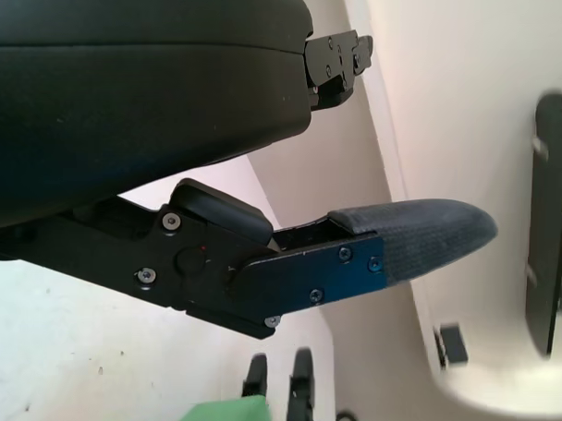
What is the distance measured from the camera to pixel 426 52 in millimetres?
507

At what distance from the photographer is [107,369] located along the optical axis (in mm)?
270

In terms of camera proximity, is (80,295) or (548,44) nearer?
(80,295)

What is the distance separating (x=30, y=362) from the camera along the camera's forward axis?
0.725 ft

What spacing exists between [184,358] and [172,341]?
0.082 feet

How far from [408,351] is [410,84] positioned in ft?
1.995

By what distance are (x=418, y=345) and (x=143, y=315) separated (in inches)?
27.75

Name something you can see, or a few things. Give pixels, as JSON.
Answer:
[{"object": "green block", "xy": [219, 417]}]

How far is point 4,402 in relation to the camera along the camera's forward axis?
20.3cm

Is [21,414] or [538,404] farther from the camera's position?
[538,404]

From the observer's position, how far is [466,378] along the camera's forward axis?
855 millimetres

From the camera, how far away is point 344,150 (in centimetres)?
58.4

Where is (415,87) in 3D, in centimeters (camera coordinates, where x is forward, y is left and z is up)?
(53.5, -19.9, 18.3)

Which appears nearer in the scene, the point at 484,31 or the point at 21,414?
the point at 21,414

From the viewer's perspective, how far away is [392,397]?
93.2 centimetres

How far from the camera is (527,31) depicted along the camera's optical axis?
47.8 cm

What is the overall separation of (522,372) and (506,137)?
582mm

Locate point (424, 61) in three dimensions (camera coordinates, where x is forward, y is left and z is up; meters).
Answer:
(0.514, -0.205, 0.213)
